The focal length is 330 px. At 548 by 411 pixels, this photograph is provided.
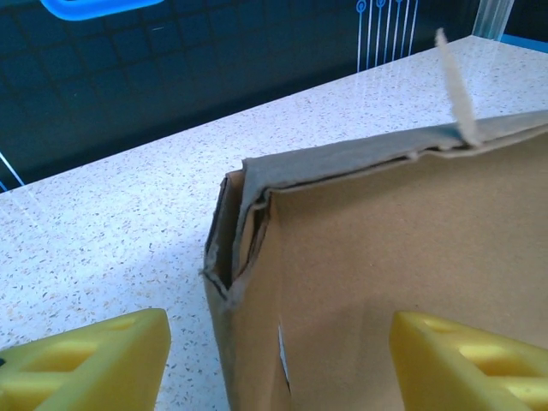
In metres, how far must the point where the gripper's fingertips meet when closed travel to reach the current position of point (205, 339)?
0.145

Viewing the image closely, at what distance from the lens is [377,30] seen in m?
0.515

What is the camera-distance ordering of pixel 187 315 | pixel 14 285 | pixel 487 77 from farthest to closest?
pixel 487 77, pixel 14 285, pixel 187 315

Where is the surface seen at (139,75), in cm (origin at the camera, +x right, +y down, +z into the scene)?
(-16.0, -15.3, 39.3)

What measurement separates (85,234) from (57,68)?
7.32 inches

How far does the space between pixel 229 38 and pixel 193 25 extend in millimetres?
48

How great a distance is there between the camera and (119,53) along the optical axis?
0.371 m

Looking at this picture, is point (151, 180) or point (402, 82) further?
point (402, 82)

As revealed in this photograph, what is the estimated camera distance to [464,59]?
20.12 inches

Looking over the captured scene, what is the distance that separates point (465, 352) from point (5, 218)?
0.412 meters

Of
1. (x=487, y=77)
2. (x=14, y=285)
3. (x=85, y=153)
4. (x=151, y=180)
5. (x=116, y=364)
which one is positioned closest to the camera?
(x=116, y=364)

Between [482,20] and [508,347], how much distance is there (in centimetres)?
71.3

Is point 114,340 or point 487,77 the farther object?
point 487,77

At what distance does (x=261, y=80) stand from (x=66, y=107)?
0.247 metres

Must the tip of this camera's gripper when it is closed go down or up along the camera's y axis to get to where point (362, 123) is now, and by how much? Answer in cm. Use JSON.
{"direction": "up", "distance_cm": 13.2}

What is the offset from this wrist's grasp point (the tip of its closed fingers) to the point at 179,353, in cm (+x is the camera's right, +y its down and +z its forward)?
(-6.2, 6.2, 12.1)

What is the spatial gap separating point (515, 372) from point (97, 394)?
0.265 ft

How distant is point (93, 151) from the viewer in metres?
0.415

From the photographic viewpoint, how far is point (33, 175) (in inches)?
15.63

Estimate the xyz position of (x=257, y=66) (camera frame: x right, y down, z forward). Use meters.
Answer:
(-0.023, -0.190, 0.457)

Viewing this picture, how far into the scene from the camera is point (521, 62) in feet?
1.588

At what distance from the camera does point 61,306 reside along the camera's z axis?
0.821 ft

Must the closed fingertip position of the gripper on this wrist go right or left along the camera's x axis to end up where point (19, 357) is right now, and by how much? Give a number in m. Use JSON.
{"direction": "left", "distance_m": 0.052}

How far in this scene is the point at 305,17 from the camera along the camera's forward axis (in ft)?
1.474

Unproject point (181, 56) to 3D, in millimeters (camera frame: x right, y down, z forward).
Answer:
(-112, -181, 403)

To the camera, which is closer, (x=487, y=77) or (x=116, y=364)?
(x=116, y=364)

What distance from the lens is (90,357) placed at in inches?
2.63
